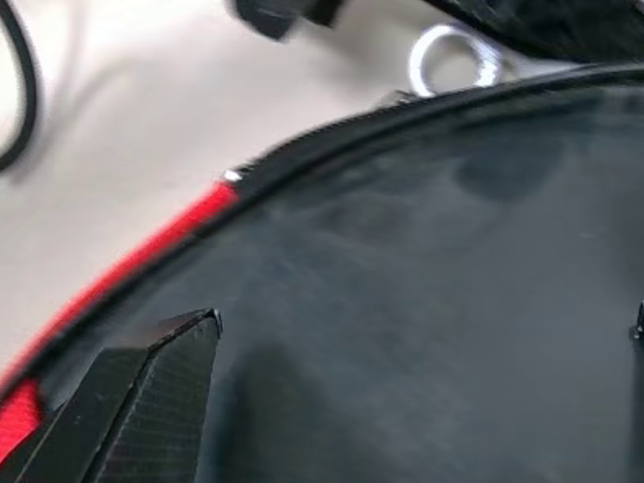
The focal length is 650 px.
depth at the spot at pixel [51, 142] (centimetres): 18.0
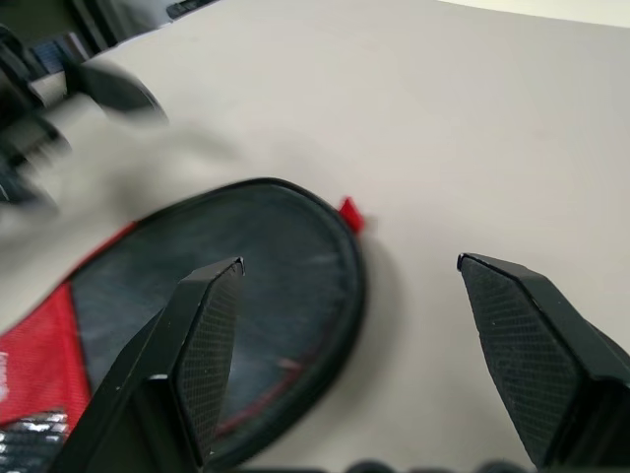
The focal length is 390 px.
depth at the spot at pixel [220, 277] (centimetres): 8.3
